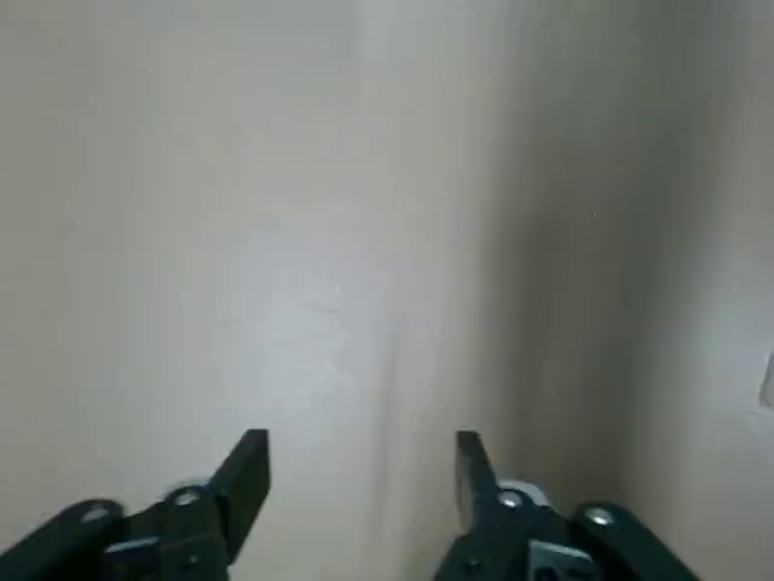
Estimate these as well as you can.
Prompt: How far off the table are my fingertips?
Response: 19.0 in

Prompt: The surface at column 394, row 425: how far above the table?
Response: 0.0 in

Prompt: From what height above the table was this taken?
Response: 24.8 in

